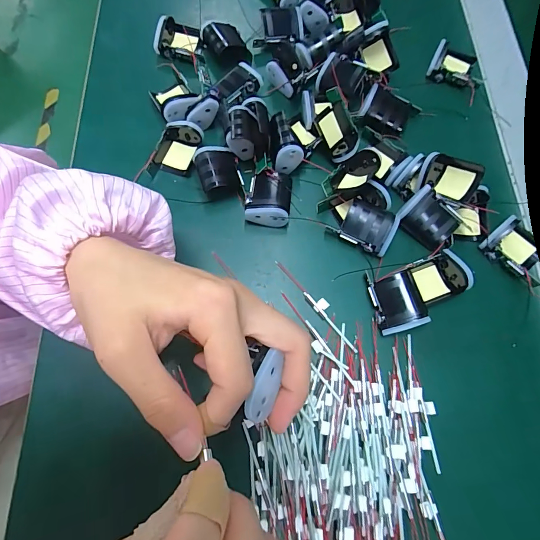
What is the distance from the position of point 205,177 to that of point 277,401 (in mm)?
190

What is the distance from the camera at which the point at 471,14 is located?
0.382m

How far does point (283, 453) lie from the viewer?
240 millimetres

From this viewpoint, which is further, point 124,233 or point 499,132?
point 499,132

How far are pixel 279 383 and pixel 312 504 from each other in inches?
4.00

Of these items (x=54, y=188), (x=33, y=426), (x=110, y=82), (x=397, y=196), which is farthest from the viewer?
(x=110, y=82)

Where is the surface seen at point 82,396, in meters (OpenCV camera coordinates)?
(-0.142, 0.096, 0.267)

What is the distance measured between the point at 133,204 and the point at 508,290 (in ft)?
0.946

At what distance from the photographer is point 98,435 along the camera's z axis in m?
0.264

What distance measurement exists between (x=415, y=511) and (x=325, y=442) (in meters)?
0.071

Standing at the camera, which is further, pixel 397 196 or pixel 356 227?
pixel 397 196

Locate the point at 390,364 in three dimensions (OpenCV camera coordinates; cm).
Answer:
(9.1, 7.2, 26.7)

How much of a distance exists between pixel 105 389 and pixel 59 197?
0.514ft

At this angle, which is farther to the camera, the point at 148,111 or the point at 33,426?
the point at 148,111

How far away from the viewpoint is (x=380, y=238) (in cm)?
28.3

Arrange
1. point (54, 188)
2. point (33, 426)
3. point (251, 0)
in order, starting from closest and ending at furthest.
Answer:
1. point (54, 188)
2. point (33, 426)
3. point (251, 0)

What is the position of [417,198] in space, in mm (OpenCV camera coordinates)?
(119, -57, 285)

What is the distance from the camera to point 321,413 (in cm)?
25.1

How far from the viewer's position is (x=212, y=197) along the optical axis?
1.017 feet

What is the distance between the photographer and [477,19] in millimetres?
379

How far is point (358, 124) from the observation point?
32.6 cm

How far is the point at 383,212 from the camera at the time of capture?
285 mm

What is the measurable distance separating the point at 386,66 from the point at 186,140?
0.673 feet
